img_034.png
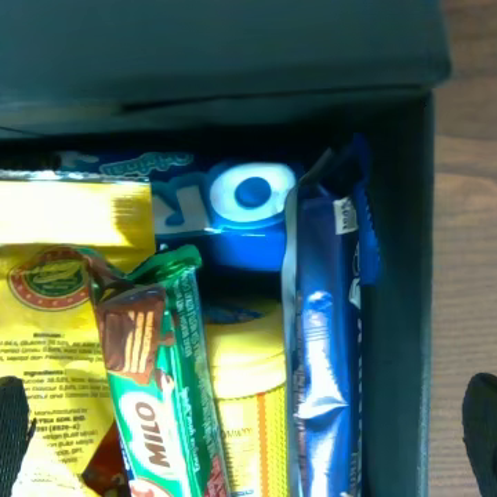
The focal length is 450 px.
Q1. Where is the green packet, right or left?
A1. left

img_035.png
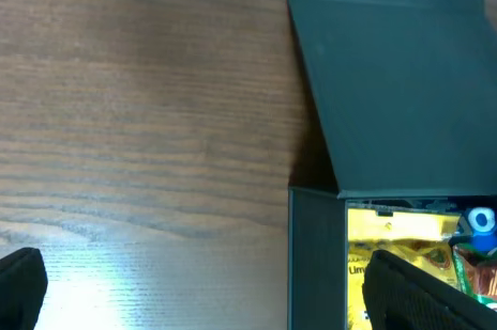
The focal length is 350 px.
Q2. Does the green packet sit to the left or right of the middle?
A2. right

